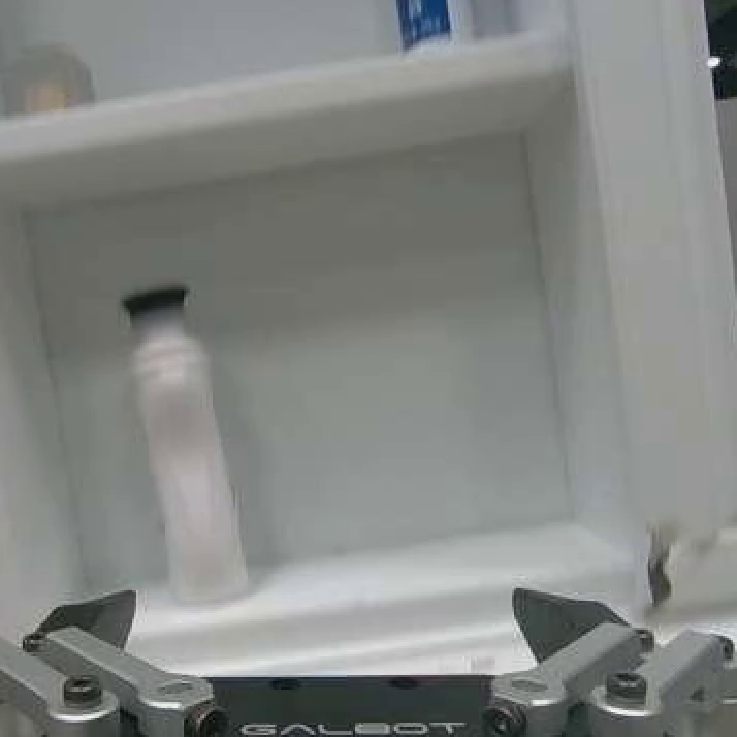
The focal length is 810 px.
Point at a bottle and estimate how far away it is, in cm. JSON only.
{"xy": [186, 446], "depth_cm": 36.3}
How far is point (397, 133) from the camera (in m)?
0.390
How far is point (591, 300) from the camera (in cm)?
34.2
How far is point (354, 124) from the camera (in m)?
0.365
